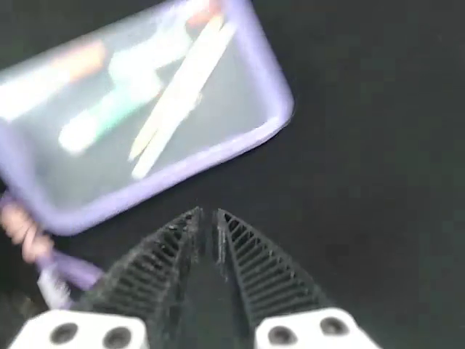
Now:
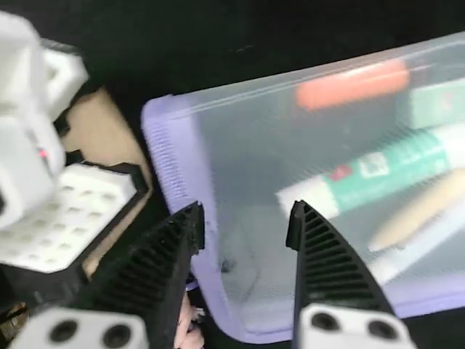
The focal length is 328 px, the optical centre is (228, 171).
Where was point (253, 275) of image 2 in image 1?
[69, 190]
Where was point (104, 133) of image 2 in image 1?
out of view
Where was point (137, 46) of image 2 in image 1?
out of view
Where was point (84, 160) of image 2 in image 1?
out of view
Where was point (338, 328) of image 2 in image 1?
on the gripper
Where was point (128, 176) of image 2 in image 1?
out of view
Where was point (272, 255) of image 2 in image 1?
[77, 173]
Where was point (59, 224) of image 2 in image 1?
out of view
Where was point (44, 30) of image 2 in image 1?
out of view
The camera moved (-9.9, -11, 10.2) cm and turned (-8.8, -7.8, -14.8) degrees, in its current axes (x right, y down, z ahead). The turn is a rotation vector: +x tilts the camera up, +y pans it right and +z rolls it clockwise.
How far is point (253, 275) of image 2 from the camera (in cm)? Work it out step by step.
Match in image 1: (69, 190)
Lens distortion: small
Corrected for the turn = (69, 190) rotated by (8.8, 7.8, 14.8) degrees = (126, 106)
Disparity in y = 106 - 275 = -169 px
Pixels from centre = 106 - 171 = -65 px
Depth = (focal length · move down - pixels from centre · move ahead) / disparity = (328 · (-11) - (-65) · 10.2) / (-169) = (-3608 - (-663)) / (-169) = -2945 / (-169) = 17.4 cm
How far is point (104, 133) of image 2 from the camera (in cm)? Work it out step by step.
Match in image 1: out of view, so can't triangulate
Estimated depth ≈ 15.5 cm
